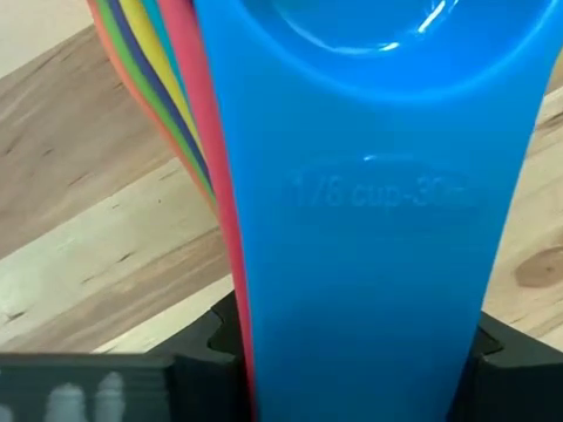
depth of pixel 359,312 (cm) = 6.1
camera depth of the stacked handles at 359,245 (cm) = 5.6
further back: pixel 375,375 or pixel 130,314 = pixel 130,314
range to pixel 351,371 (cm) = 6.6
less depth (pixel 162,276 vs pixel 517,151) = pixel 517,151
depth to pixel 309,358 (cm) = 6.5
